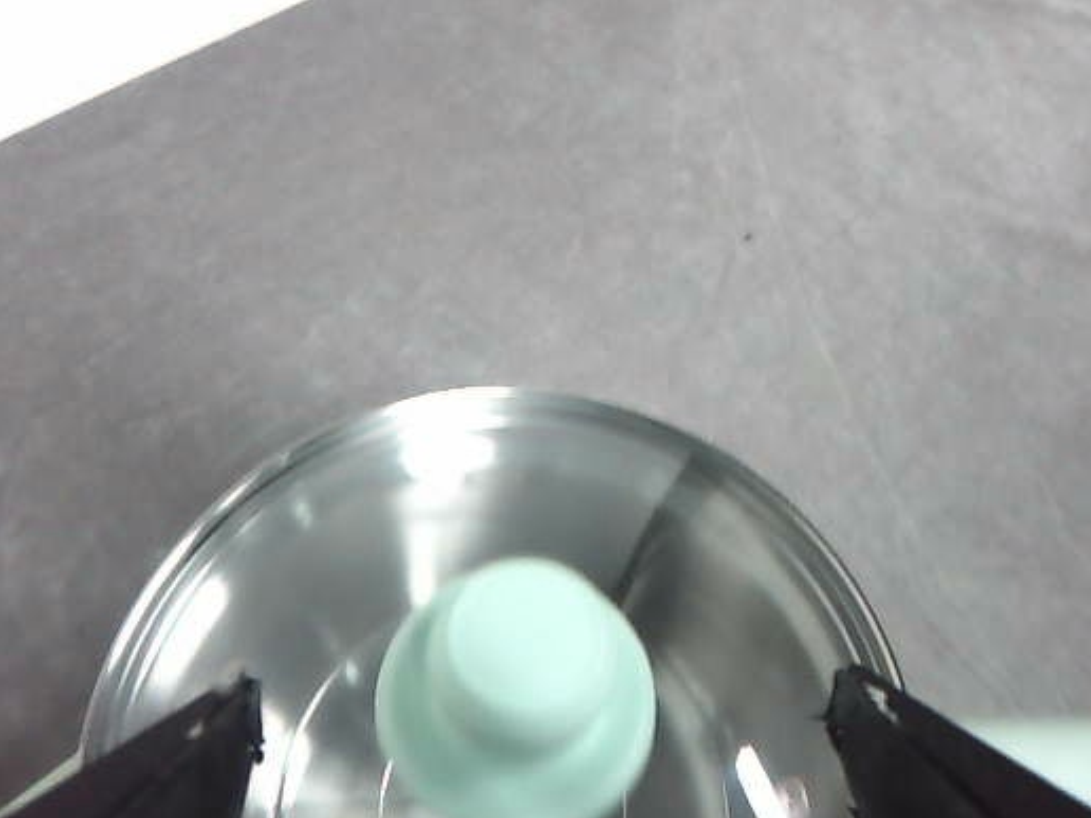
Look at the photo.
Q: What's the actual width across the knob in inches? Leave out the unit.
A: 2
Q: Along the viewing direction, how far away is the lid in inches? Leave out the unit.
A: 8
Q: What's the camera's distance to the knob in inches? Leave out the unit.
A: 6
